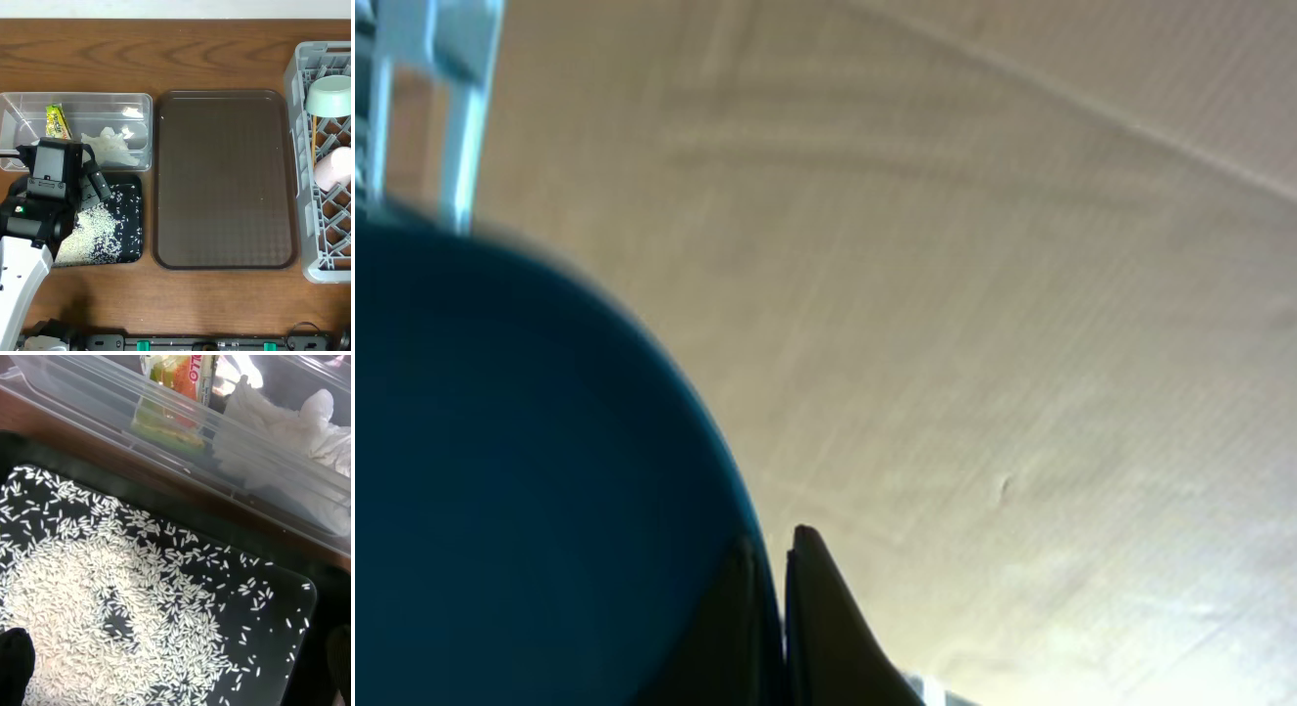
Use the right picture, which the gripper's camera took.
Prompt: What is the distance between the spot at 544,470 and the spot at 743,570, measured point to point, in cm? Roughly is fine.
Response: 6 centimeters

Prompt: How far is the dark blue plate located at 429,470 located from the spot at 975,465, in cm? Roughly is fine.
Response: 34 centimeters

Prompt: Looking at this photo, what's the depth of the dark blue plate located at 429,470, in cm? Roughly is fine.
Response: 13 centimeters

Prompt: So how far away from us is the spot at 918,398 in this picture, in cm? Roughly is fine.
Response: 39 centimeters

Prompt: I'd like the distance from the camera to the spot at 1132,565. In cm, please. Roughly is fine.
Response: 42 centimeters

Prompt: In this picture, how far from the camera is the spot at 544,470, in cm? Roughly is fine.
Response: 13 centimeters

